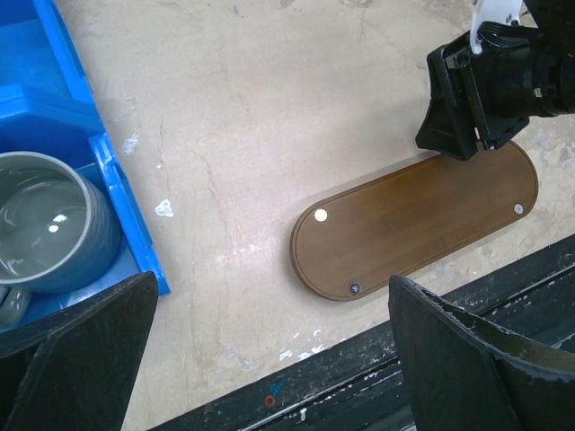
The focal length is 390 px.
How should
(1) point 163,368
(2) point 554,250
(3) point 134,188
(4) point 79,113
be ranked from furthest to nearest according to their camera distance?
(2) point 554,250 > (3) point 134,188 > (1) point 163,368 > (4) point 79,113

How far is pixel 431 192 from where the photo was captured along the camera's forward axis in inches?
16.01

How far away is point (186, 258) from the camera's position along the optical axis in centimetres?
36.2

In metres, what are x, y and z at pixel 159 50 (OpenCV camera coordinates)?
(-0.131, -0.168, 0.395)

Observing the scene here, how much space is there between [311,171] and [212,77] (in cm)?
14.1

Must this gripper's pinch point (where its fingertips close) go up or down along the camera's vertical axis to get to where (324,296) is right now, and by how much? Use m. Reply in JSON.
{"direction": "down", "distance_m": 0.051}

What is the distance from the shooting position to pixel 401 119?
447 mm

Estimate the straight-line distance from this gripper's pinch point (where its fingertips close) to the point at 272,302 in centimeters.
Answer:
23.3

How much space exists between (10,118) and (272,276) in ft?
0.792

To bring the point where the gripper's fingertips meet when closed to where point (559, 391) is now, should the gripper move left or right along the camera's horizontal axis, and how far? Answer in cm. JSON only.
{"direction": "right", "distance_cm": 4.4}

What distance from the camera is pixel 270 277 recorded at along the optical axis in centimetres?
37.7

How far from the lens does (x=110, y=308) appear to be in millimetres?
109

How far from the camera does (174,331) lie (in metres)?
0.348

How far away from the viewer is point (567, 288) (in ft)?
1.485

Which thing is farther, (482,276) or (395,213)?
(482,276)

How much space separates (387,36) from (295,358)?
1.256ft

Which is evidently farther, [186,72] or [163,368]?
[186,72]

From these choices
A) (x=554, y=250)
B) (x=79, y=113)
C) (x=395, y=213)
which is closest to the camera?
(x=79, y=113)

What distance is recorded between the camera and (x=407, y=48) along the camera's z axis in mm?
468

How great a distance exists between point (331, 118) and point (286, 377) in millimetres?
273

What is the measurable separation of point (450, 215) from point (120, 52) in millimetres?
376

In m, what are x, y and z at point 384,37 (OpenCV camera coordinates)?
(0.116, -0.214, 0.463)

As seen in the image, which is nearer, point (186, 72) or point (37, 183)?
point (37, 183)

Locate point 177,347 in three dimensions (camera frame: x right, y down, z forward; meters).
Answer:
(-0.099, 0.118, 0.346)

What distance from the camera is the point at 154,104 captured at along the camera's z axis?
38.3 cm

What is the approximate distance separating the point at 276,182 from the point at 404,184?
0.437 ft

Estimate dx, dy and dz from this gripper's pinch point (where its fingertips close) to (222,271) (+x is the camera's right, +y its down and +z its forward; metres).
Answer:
(-0.056, 0.028, 0.219)
